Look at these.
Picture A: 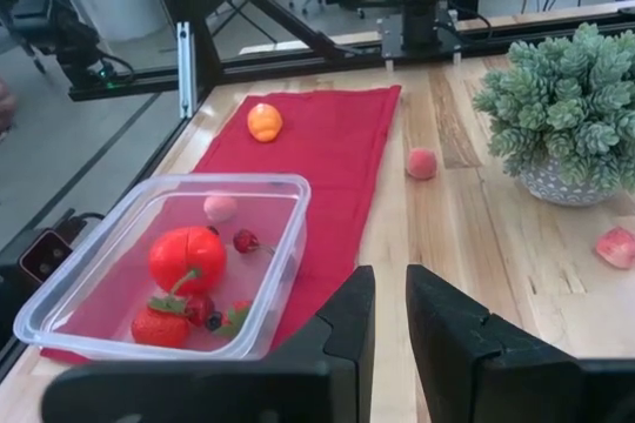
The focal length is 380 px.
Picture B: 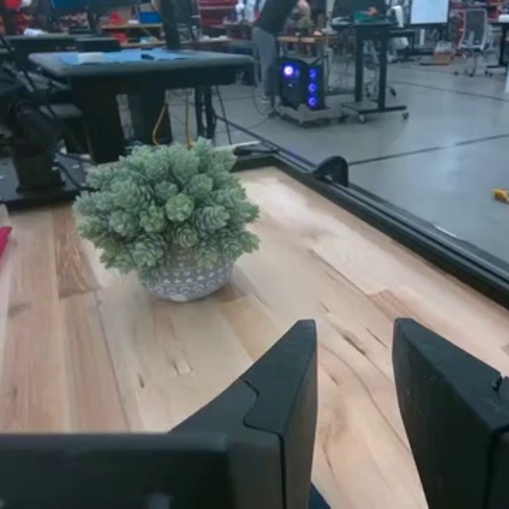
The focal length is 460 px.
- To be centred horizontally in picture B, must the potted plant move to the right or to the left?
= right
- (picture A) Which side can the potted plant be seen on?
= right
